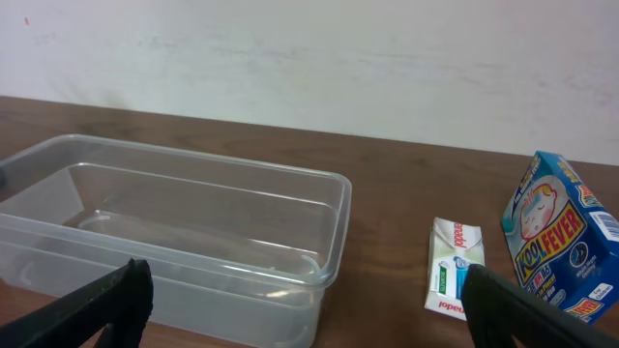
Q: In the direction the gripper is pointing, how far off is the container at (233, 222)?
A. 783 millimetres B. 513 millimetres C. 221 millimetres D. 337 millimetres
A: C. 221 millimetres
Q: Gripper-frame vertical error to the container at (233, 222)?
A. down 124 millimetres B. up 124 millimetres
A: A. down 124 millimetres
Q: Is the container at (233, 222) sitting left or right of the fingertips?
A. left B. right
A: A. left
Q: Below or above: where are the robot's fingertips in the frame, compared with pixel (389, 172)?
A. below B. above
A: A. below
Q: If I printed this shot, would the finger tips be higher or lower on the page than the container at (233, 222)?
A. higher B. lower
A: B. lower
